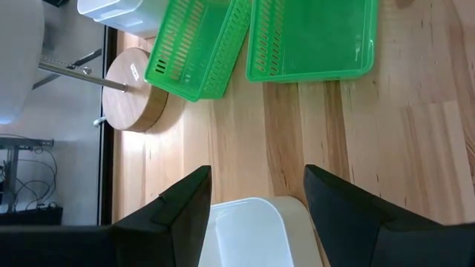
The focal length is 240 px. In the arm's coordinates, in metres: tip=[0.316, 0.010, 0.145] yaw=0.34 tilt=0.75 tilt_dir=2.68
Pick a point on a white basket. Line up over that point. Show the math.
White basket: at (249, 233)
Where the gripper would land: (337, 176)
Offset right in the image ≈ -0.106 m
Offset up in the image ≈ -0.069 m
Image right, in the arm's axes = (cos(yaw), sin(yaw)) = (cos(0.34), sin(0.34)) = (0.943, 0.333)
Image up, in the arm's axes = (-sin(yaw), cos(yaw)) = (-0.333, 0.943)
Move = offset right × image right + offset up × image up = -0.106 × (0.943, 0.333) + (-0.069) × (-0.333, 0.943) = (-0.077, -0.100) m
Goal = tip + move = (0.316, 0.010) + (-0.077, -0.100) = (0.239, -0.090) m
Distance to move = √((-0.077)² + (-0.100)²) = 0.126 m
Already lined up (within 0.02 m)? 0.126 ≥ 0.02, so no
